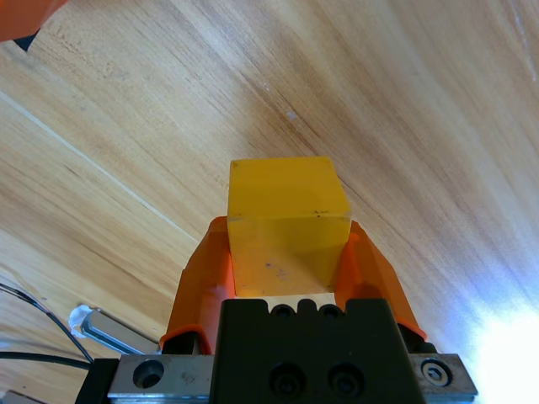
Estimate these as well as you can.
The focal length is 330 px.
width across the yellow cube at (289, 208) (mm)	41
